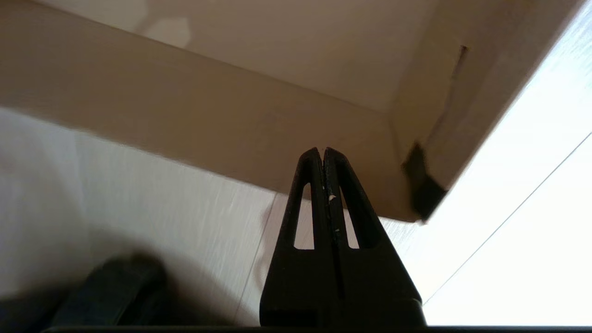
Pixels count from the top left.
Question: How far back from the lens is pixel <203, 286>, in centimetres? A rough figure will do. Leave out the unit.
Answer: 41

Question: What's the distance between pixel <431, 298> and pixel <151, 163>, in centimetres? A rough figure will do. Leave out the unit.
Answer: 34

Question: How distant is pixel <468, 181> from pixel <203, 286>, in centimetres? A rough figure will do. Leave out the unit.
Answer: 35

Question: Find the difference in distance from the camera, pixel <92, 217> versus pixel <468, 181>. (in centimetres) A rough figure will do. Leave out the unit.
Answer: 13

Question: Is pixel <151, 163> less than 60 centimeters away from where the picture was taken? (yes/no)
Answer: yes

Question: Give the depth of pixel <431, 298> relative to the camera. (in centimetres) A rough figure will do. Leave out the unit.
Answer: 34

